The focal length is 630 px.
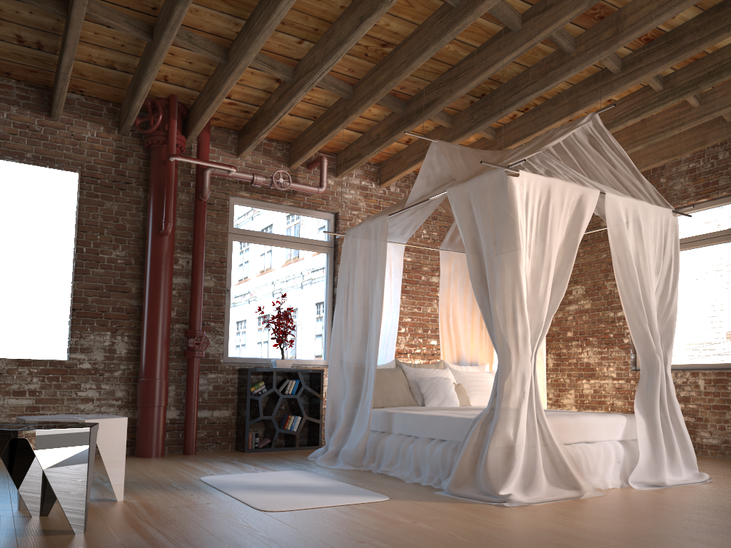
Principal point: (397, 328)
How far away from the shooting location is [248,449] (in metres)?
6.27

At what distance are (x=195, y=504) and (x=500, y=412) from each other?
1.89 m

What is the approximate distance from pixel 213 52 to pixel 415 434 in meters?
3.47

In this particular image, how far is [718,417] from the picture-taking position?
6384mm

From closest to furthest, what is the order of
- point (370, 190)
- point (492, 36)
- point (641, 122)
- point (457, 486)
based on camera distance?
point (457, 486) → point (492, 36) → point (641, 122) → point (370, 190)

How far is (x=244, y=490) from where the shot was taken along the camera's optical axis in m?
4.04

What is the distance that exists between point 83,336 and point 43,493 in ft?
9.40

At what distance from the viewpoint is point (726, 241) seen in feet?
21.4

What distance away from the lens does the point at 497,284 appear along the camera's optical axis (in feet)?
13.3

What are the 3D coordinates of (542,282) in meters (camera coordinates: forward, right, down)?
(4.12, 0.95, -0.30)

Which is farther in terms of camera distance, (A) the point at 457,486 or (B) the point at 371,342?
(B) the point at 371,342

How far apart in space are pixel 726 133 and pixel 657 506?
4471 mm

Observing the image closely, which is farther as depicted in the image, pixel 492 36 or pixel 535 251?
pixel 492 36

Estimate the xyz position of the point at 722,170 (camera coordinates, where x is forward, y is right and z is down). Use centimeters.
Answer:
(651, 336, -164)

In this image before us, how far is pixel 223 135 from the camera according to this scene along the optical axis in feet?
21.8

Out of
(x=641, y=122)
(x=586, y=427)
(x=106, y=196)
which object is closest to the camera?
(x=586, y=427)

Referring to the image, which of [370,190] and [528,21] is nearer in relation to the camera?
[528,21]

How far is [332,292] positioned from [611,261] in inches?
133

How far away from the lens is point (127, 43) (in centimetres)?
511

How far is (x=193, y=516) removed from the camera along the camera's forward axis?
329 cm

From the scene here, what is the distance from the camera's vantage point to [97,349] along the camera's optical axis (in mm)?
5864

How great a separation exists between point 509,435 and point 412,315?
4.07 metres

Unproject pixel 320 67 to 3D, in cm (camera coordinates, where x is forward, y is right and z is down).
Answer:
(504, -62, -209)
